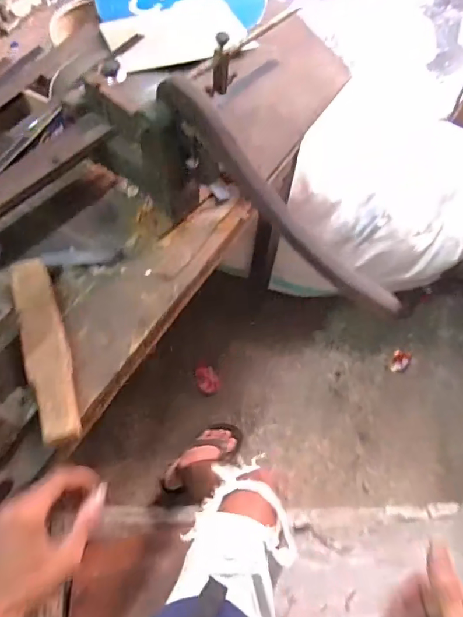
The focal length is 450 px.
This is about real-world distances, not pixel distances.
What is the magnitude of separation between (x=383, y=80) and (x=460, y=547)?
2040 millimetres

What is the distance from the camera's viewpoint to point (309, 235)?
1218 millimetres

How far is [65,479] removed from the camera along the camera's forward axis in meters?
0.453

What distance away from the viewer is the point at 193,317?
1.437m

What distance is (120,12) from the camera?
1.015m

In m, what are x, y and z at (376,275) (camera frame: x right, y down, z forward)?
(0.425, -0.098, 1.319)

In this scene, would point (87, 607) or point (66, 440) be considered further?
point (87, 607)

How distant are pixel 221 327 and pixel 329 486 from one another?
0.575 m

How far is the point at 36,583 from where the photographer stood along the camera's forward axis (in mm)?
396

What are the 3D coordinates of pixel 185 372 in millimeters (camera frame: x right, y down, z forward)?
(-142, 195, 1411)

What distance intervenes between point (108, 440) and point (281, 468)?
1.689 ft

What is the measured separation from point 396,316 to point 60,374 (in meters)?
1.263

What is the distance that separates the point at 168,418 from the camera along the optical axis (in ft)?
4.476

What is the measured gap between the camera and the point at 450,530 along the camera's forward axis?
1141 millimetres

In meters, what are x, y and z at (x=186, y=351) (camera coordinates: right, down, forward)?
(-0.142, 0.131, 1.419)

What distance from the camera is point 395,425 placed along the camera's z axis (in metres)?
1.447

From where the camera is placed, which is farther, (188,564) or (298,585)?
(298,585)

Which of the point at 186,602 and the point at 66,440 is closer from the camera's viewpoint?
the point at 186,602

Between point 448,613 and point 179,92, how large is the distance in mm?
598

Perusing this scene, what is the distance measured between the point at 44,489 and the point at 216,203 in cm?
53.5

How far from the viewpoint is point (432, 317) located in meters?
1.592

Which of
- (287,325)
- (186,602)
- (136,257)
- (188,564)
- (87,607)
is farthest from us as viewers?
(287,325)

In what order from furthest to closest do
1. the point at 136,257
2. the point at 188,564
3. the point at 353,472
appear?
the point at 353,472, the point at 136,257, the point at 188,564
